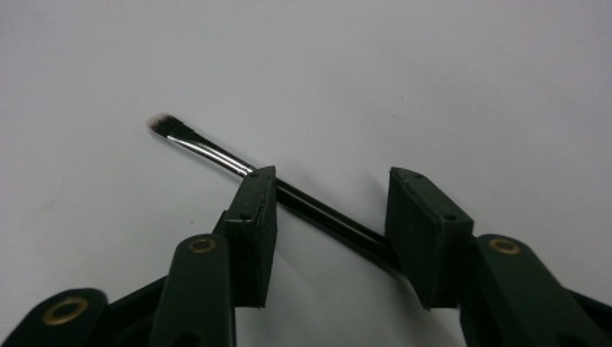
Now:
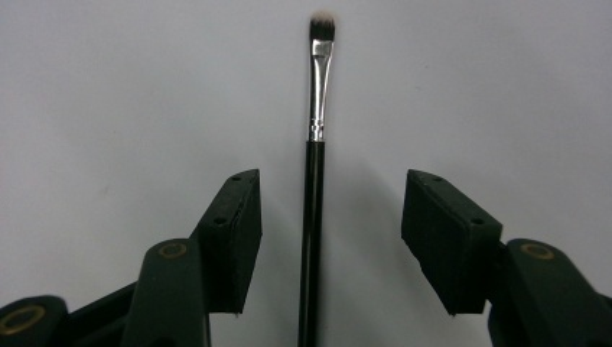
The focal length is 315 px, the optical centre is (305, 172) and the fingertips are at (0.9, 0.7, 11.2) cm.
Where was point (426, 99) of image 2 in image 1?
[402, 125]
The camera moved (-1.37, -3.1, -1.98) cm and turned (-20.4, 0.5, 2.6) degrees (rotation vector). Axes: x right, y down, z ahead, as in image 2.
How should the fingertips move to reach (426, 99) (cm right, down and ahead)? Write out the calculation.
In image 1: (402, 125)
Lens distortion: small
Without the rotation = (402, 125) rotated by (20.4, -0.5, -2.6) degrees = (406, -7)
Parallax in y = -7 - 99 = -106 px
Pixels from centre = -7 - 172 = -179 px
Depth = (focal length × move down - pixels from centre × move ahead) / parallax = (315 × (-3.1) - (-179) × (-1.98)) / (-106) = (-976.5 - 354.42) / (-106) = -1330.92 / (-106) = 12.6 cm
Right of the camera = (x - centre x) × depth / focal length = (426 - 305) × 12.6 / 315 = 4.8 cm
Down from the camera = (y - centre y) × depth / focal length = (99 - 172) × 12.6 / 315 = -2.9 cm
From the fingertips = (right, down, depth) - fingertips = (4.8, -2.9, 12.6) - (0.9, 0.7, 11.2) = (3.9, -3.6, 1.4) cm
Would closing now pinch that exact spot? no
